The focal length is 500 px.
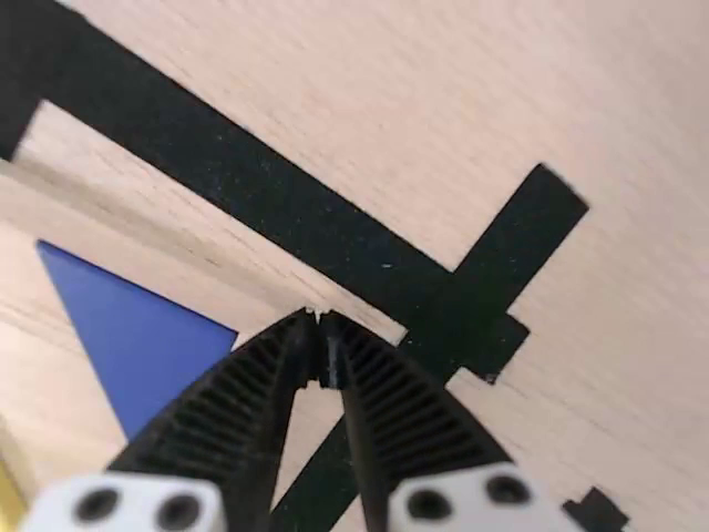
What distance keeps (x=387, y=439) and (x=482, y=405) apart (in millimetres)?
59

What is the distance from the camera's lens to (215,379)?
0.331 feet

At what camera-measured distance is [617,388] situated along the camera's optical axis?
0.464 ft

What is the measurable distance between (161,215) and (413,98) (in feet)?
0.213

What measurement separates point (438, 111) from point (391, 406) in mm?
68

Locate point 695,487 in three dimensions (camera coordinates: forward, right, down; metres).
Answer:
(0.154, 0.107, 0.070)

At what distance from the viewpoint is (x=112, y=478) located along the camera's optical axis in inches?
3.02

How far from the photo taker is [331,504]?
0.468 ft

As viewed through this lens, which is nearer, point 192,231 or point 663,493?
point 192,231

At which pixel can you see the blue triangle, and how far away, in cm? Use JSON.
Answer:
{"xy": [133, 333], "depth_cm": 12.3}

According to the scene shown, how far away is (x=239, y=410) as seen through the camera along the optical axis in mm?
94

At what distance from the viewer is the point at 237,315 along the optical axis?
125 mm

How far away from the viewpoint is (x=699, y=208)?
0.426ft

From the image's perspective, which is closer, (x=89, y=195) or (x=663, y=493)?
(x=89, y=195)

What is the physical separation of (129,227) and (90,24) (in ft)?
0.144

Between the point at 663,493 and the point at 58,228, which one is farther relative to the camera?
the point at 663,493

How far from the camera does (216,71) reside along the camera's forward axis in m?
0.112

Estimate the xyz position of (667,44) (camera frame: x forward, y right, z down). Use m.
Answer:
(0.119, 0.076, -0.050)
